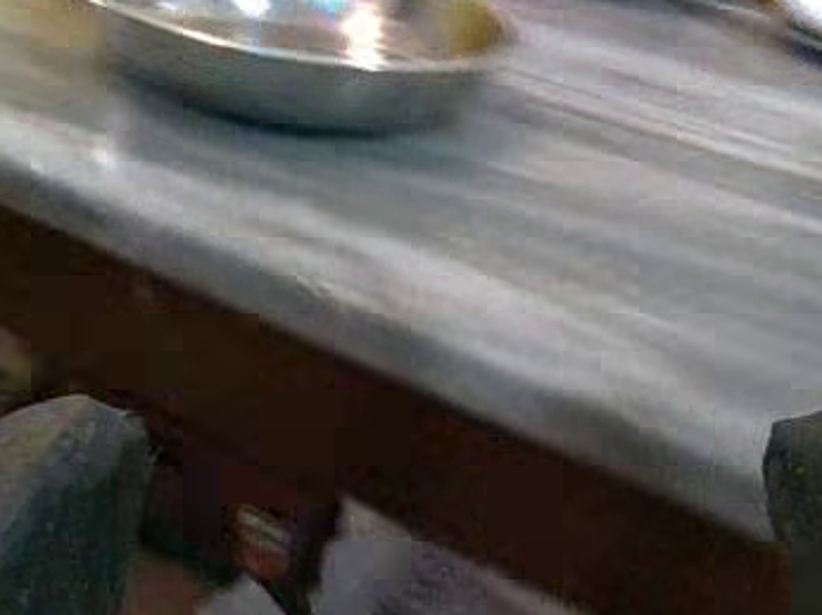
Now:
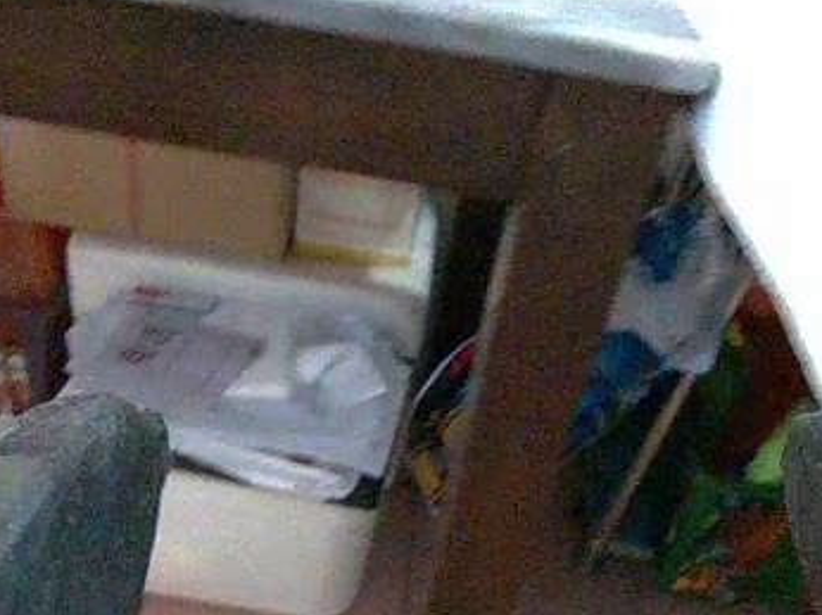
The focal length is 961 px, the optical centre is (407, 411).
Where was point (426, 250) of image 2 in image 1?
hidden
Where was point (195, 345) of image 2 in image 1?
out of view
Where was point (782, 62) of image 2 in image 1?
out of view
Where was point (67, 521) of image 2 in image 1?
on the gripper
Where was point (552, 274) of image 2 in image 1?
out of view
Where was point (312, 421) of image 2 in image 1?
out of view
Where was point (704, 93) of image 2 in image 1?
out of view
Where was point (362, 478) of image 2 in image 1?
out of view
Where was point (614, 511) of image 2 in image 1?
out of view
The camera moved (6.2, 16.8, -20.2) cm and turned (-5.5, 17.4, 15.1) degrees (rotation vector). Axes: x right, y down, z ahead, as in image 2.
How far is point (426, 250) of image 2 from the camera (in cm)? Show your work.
Same point in image 1: hidden, so can't triangulate
Depth ≈ 110.7 cm
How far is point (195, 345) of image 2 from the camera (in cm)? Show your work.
Same point in image 1: out of view, so can't triangulate
Depth ≈ 95.4 cm
